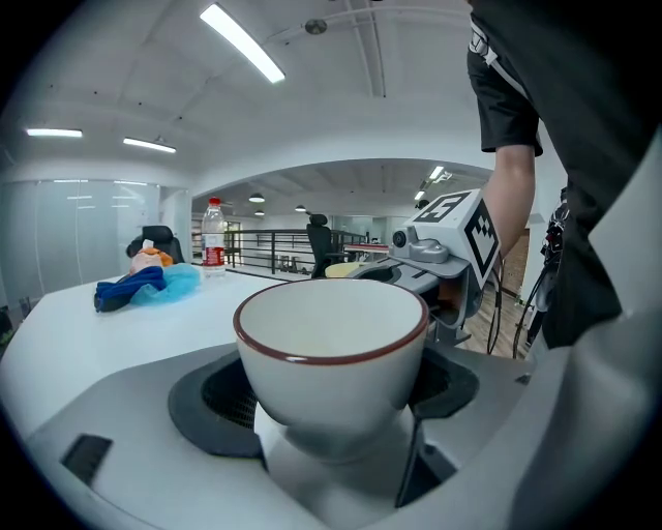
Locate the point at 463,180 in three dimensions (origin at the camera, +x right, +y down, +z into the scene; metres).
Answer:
(3.362, -2.141, 2.998)

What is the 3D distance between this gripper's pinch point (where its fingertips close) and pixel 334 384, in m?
0.046

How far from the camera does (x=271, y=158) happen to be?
2.622 m

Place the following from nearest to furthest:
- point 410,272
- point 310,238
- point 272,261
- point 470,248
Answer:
1. point 470,248
2. point 410,272
3. point 310,238
4. point 272,261

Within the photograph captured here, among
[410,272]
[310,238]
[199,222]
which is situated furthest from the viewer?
[199,222]

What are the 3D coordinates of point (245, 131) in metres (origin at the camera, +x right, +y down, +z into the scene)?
(-1.959, -2.997, 2.624)

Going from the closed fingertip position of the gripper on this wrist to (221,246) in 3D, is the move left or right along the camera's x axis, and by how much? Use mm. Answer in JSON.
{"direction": "left", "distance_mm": 321}

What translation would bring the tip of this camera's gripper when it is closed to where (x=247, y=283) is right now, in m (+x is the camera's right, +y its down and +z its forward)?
(-0.233, -0.003, 0.274)

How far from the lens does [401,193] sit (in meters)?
4.235

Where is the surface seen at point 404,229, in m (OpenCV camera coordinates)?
(0.079, -0.038, 0.158)

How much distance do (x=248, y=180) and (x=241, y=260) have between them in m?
1.985

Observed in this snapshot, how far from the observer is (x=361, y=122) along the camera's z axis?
6.643 feet

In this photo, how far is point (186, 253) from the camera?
11.980 feet

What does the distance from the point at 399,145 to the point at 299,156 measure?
1709 mm

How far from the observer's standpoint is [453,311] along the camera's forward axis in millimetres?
120

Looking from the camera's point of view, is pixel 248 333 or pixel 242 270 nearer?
pixel 248 333

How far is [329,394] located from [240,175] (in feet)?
13.325

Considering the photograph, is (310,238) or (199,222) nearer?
(310,238)

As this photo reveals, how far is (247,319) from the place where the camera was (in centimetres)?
8.6

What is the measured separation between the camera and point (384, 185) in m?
4.230

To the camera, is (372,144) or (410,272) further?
(372,144)

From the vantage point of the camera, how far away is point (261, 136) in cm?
256.1

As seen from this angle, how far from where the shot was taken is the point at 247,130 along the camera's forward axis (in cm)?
260.5

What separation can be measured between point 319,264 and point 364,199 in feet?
12.350

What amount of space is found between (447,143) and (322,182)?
128.64 inches

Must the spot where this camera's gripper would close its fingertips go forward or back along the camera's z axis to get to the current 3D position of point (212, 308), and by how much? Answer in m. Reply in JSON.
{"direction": "forward", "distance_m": 0.120}

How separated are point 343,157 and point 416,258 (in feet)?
8.924
